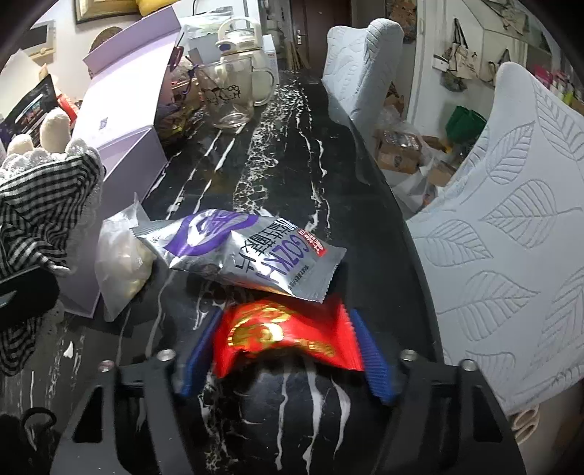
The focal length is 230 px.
Prompt: Compare the depth of the spot at (213, 278) and the spot at (472, 261); which is closer to the camera?
Response: The spot at (213, 278)

Prompt: checking depth order, the spot at (373, 404) or the spot at (417, 90) nearer the camera?
Response: The spot at (373, 404)

Prompt: What's farther from the viewpoint: the spot at (292, 333) or the spot at (196, 231)?
Response: The spot at (196, 231)

Prompt: In this picture, how far from the camera is the spot at (454, 116)?
Response: 117.1 centimetres

Prompt: The spot at (454, 116) from the spot at (373, 404), distance?
Response: 201.4 centimetres

